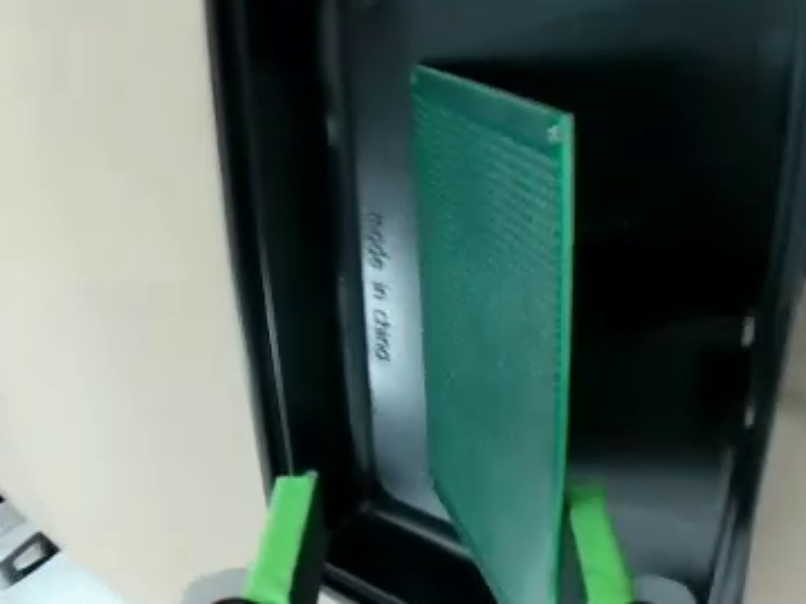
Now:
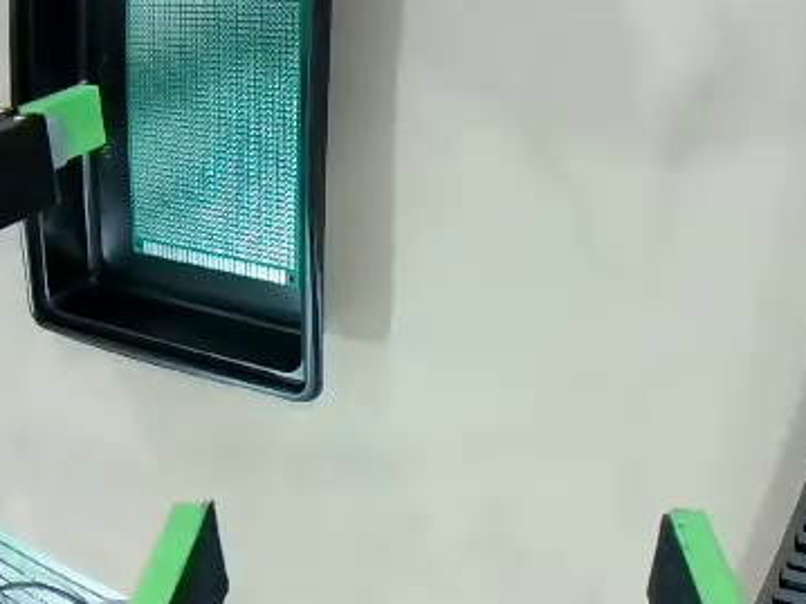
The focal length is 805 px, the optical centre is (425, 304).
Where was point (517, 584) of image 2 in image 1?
out of view
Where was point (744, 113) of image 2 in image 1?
out of view
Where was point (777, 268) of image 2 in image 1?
out of view
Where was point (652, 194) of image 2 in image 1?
out of view
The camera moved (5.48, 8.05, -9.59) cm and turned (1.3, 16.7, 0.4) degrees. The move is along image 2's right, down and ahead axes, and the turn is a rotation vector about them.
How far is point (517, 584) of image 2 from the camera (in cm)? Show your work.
In image 1: out of view, so can't triangulate
Estimated depth: about 30.7 cm
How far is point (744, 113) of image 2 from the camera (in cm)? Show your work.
In image 1: out of view, so can't triangulate
Estimated depth: about 21.6 cm
